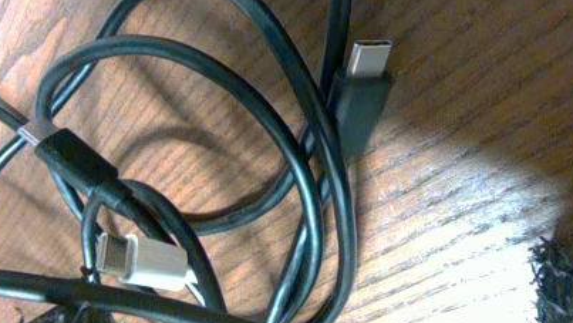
[request] In this picture, how far from the camera is pixel 205,17? (in inches) Answer in JSON.
[reply] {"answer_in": 4.7}
[request] In this picture, how far from the camera is pixel 404,236? (in inches) Answer in JSON.
[reply] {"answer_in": 4.3}
[request] In this picture, how far from the camera is pixel 228,211? (in inches) Answer in JSON.
[reply] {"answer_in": 5.5}
[request] In this picture, how far from the camera is pixel 148,225? (in inches) Answer in JSON.
[reply] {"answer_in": 4.6}
